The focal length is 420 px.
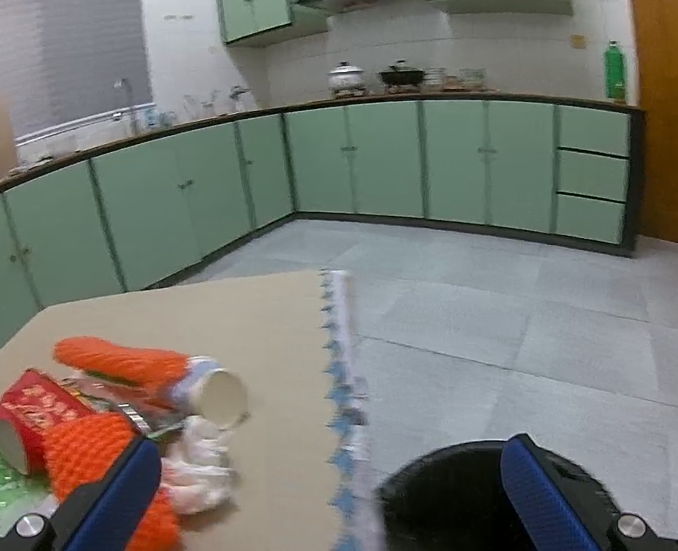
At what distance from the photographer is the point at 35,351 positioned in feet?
1.577

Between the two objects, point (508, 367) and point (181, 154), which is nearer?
point (508, 367)

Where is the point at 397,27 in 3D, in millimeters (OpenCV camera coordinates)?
(392, -1694, 2411)

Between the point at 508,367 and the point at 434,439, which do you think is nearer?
the point at 434,439

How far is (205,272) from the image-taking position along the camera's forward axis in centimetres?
210.9

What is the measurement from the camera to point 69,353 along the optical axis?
0.315 meters

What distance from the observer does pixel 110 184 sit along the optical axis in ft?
5.361

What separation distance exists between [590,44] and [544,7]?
13.95 inches

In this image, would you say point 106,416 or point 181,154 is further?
point 181,154

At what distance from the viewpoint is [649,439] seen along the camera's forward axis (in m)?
0.773

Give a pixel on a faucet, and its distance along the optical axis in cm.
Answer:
[133,118], 211.5 cm

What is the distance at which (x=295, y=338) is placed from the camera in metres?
0.438

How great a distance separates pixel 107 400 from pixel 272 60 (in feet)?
10.768

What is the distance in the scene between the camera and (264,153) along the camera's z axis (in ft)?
8.113

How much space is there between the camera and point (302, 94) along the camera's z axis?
9.782 ft

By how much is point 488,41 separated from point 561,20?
19.77 inches

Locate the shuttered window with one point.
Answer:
[38, 27]

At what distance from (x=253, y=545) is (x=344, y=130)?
2.405 m

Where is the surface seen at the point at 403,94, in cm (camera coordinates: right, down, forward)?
(35.7, -101.2, 211.9)
